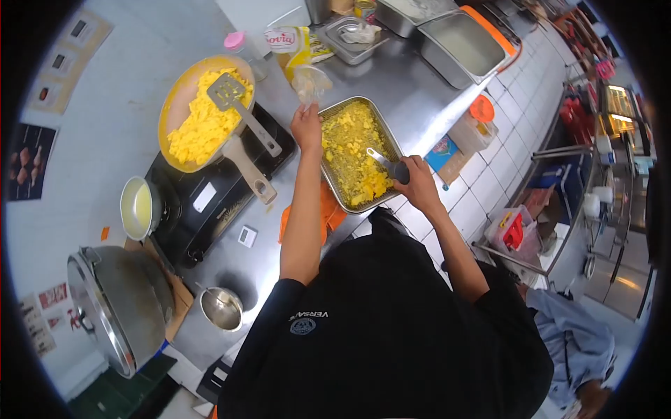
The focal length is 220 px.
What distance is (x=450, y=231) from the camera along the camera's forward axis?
0.400 metres

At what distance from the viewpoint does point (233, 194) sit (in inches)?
21.78

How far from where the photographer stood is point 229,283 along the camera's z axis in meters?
0.680

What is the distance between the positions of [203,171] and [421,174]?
0.576m

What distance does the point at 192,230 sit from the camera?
56.5 cm

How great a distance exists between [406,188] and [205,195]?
0.540 m

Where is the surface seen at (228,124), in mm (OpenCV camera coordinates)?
(-253, -214, 432)

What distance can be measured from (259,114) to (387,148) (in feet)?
1.259

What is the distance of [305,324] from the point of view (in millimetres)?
237

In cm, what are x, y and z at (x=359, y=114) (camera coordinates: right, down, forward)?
(7.2, -29.3, 57.7)

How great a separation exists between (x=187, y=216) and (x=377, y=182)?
592 mm

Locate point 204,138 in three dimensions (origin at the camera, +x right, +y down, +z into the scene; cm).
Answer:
(-31.9, -18.7, 43.0)

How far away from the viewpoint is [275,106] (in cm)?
63.8

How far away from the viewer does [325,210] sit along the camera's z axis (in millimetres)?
601

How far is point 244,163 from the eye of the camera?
37.7 cm

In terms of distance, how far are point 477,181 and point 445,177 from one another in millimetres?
330

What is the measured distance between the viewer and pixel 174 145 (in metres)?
0.439

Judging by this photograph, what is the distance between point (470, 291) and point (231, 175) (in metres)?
0.637
